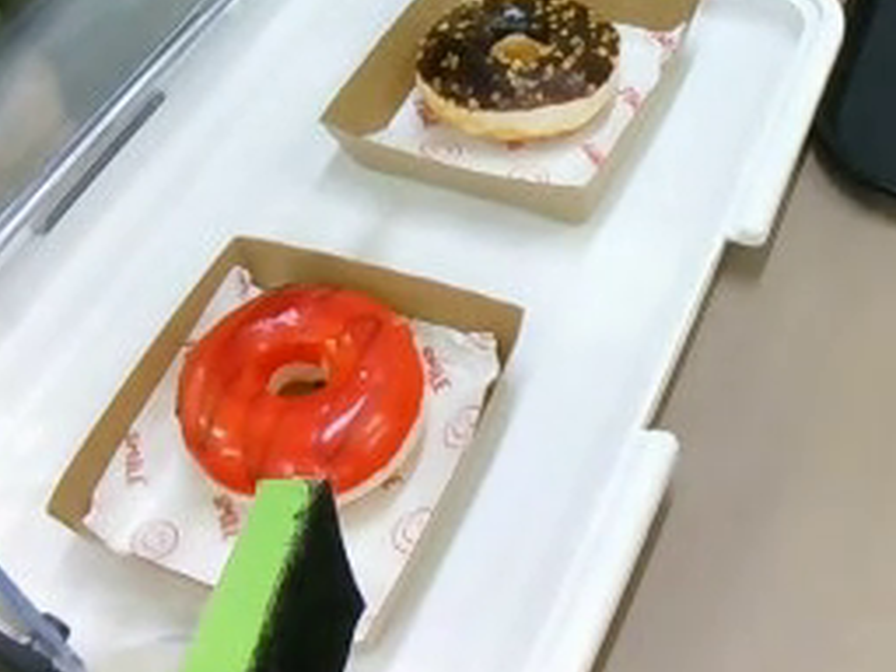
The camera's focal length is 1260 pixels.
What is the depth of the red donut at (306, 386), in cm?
46.8
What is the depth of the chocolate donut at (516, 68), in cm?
58.9
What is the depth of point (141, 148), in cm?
58.8
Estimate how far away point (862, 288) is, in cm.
51.0
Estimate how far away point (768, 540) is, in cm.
42.9
